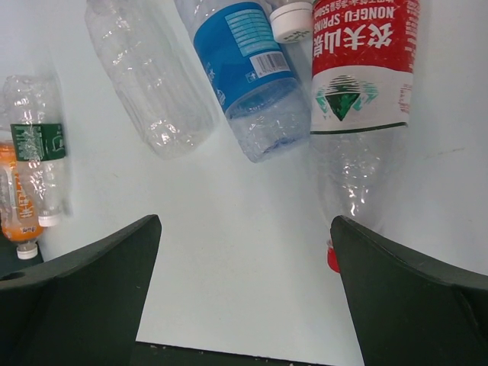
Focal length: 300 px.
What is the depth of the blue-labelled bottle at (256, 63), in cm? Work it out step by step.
True size ≈ 5.7 cm
Edges: (211, 83), (282, 52)
Size in the image = √((282 - 211)² + (83 - 52)²) = 77 px
Depth = focal length × true size / size in the image = 300 × 5.7 / 77 = 22.2 cm
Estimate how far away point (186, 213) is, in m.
0.356
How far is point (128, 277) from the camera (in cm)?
11.0
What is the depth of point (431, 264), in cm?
8.3
